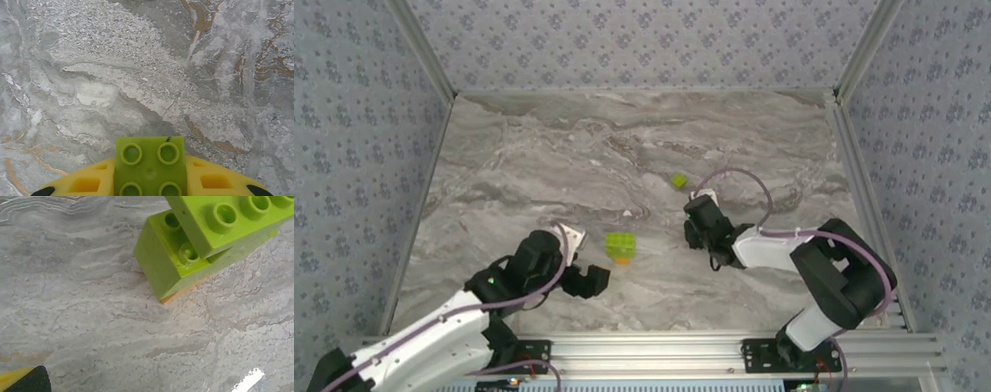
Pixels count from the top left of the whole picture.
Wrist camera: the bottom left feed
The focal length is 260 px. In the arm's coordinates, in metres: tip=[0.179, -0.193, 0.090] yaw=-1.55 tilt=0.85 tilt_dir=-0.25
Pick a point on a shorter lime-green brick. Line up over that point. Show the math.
Shorter lime-green brick: at (164, 251)
Where the gripper would land: (134, 382)
Error right in the picture ~ -0.002 m
Error up in the picture ~ 0.053 m
Picture right, in the arm's axes = (cos(yaw), sin(yaw)) = (cos(-1.55), sin(-1.55)) = (0.021, -1.000)
Picture up, in the arm's axes = (-sin(yaw), cos(yaw)) = (1.000, 0.021)
Move = error right * picture right + error up * picture up = -0.002 * (0.021, -1.000) + 0.053 * (1.000, 0.021) = (0.053, 0.003) m
Goal = tip + move = (0.179, -0.193) + (0.053, 0.003) = (0.232, -0.190) m
Length of the move = sqrt(0.053**2 + 0.003**2) = 0.053 m
Lined up to begin with (within 0.02 m)? 0.053 >= 0.02, so no
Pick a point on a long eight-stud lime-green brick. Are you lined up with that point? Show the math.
Long eight-stud lime-green brick: at (243, 197)
Where the gripper would land: (134, 382)
Error right in the picture ~ 0.018 m
Error up in the picture ~ 0.063 m
Picture right, in the arm's axes = (cos(yaw), sin(yaw)) = (cos(-1.55), sin(-1.55)) = (0.021, -1.000)
Picture up, in the arm's axes = (-sin(yaw), cos(yaw)) = (1.000, 0.021)
Move = error right * picture right + error up * picture up = 0.018 * (0.021, -1.000) + 0.063 * (1.000, 0.021) = (0.063, -0.017) m
Goal = tip + move = (0.179, -0.193) + (0.063, -0.017) = (0.242, -0.210) m
Length of the move = sqrt(0.063**2 + (-0.017)**2) = 0.065 m
Lined up (within 0.02 m)? 0.065 >= 0.02, so no
